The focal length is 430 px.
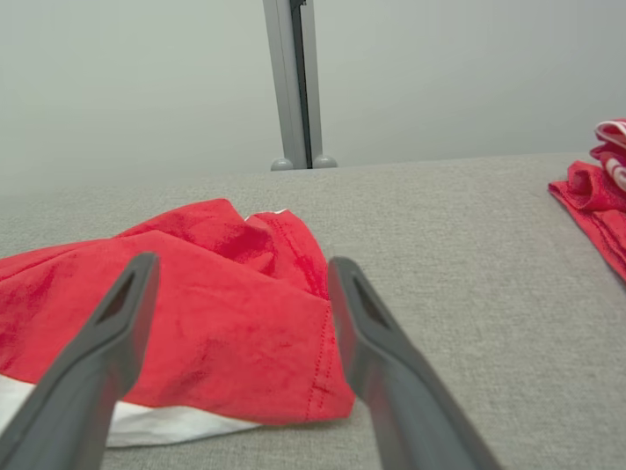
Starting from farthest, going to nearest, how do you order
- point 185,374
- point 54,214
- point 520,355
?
point 54,214 > point 520,355 > point 185,374

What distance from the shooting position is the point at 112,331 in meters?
0.075

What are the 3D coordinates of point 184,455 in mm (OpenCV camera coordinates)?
(-57, 99, 183)

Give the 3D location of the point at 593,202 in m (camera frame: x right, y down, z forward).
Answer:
(0.179, -0.021, 0.301)

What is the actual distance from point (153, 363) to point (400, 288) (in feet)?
0.484

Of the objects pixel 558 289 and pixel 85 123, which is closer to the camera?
pixel 558 289

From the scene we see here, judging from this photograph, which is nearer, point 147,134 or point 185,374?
point 185,374

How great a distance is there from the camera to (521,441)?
187 mm

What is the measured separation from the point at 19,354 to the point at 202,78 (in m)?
0.533

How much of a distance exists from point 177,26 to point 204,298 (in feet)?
1.753

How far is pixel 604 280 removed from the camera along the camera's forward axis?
0.848 ft

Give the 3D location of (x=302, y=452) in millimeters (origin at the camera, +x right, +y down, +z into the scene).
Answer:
(-5, 94, 184)

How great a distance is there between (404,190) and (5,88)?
0.694 metres

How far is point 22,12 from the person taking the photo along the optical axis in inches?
23.09

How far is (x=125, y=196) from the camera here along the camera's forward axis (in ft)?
1.322

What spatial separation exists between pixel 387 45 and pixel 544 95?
0.221 metres

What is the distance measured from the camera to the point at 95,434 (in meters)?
0.063

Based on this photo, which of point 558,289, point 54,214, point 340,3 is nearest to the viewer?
point 558,289

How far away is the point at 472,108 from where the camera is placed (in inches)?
25.09

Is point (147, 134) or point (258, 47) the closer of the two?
point (258, 47)

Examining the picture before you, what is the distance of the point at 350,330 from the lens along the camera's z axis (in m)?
0.088

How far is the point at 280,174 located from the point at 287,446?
0.277m

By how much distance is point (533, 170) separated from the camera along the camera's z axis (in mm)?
385
